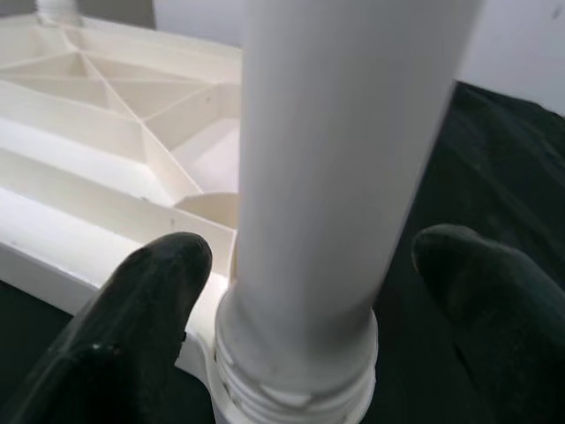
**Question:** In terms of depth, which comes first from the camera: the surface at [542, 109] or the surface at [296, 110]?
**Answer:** The surface at [296, 110] is nearer.

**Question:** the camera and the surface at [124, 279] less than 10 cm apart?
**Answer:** Yes.

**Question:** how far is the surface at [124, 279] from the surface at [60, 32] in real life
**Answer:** Approximately 46.3 cm.

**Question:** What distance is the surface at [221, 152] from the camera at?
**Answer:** It's roughly 25.6 cm from the lens.

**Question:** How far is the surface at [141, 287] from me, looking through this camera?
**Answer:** I'd say 6.5 cm.

